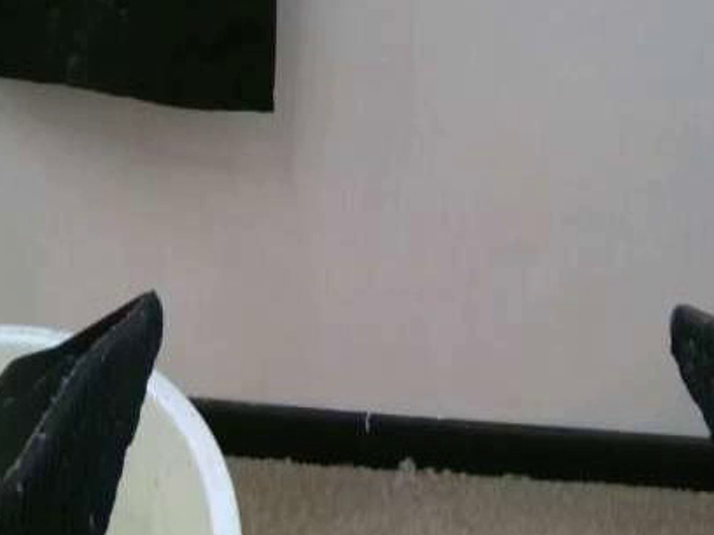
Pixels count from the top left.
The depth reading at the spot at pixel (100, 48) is 43.3 centimeters.
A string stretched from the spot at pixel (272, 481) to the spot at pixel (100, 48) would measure 34.7 centimeters.
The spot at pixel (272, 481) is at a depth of 58.4 centimeters.
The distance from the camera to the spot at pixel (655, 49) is 47.6 centimeters.
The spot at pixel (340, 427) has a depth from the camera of 59.5 centimeters.
